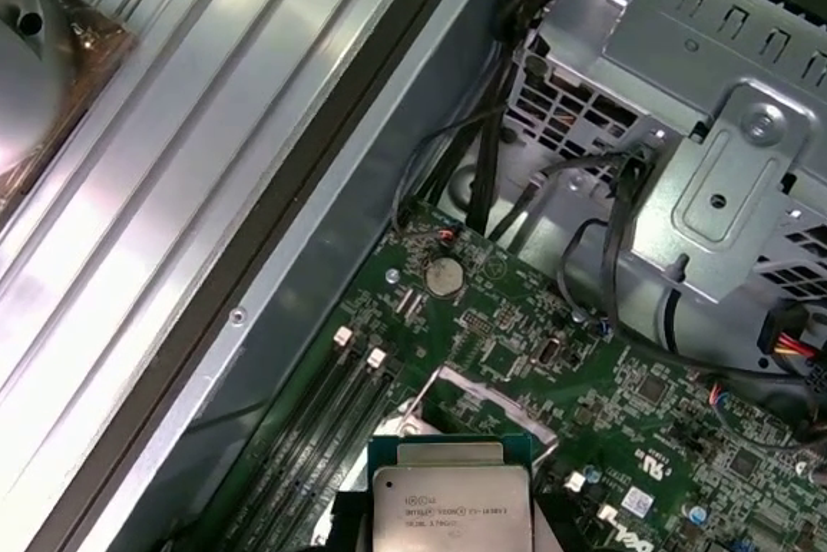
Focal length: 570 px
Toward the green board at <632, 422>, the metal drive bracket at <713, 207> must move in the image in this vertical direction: down.
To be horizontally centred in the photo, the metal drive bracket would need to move left.
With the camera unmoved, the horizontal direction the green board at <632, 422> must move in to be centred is left.
